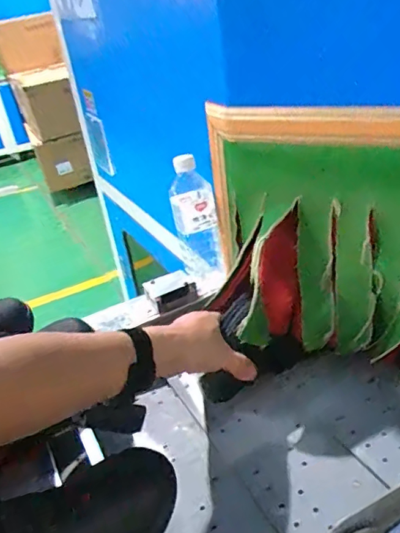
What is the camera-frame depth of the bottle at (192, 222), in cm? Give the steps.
Opposite edges: (182, 154), (207, 273)
Physical size parallel to the image plane ≈ 19.4 cm
Apparent size = √((207 - 182)² + (273 - 154)²) = 122 px
Focal length ≈ 470 px
Distance = focal length · physical size / apparent size = 470 · 19.4 / 122 = 74.7 cm
